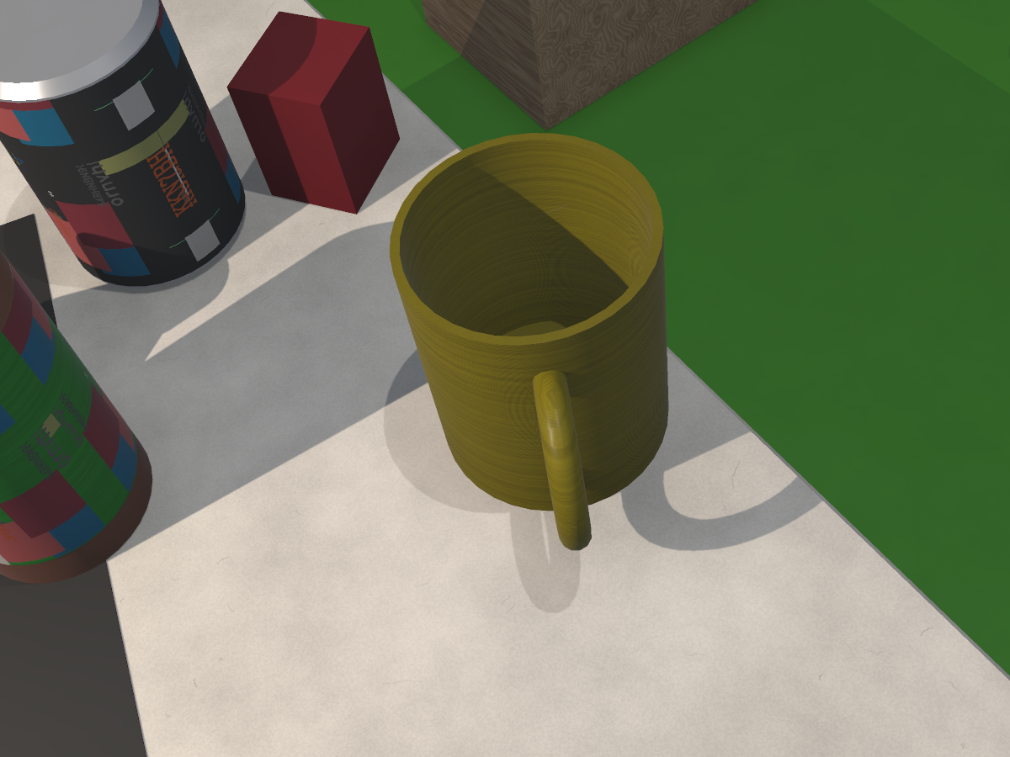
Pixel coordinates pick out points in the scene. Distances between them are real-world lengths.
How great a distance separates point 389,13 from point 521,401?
1527 mm

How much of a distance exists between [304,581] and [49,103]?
18.1 centimetres

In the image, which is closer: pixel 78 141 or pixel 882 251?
pixel 78 141

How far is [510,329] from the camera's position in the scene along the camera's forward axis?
458 millimetres

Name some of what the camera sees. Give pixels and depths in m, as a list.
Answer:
- block (316, 110): 0.460 m

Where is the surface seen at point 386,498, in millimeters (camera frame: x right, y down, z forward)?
(-41, 42, 431)

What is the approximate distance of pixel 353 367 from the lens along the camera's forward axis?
0.46 metres

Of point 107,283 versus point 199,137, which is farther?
point 107,283

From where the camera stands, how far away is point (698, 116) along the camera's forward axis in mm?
1593

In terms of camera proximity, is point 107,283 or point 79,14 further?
point 107,283

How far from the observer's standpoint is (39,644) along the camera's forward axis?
416 millimetres

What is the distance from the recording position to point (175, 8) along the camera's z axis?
596mm

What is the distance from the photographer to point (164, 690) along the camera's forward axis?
0.40 meters

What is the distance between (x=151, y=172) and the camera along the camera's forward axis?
0.45 metres

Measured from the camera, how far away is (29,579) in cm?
42.6

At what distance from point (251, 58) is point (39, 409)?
0.17 m

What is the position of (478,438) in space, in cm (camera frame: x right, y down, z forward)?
(-0.8, 1.9, 39.2)

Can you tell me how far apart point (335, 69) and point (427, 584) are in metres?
0.20
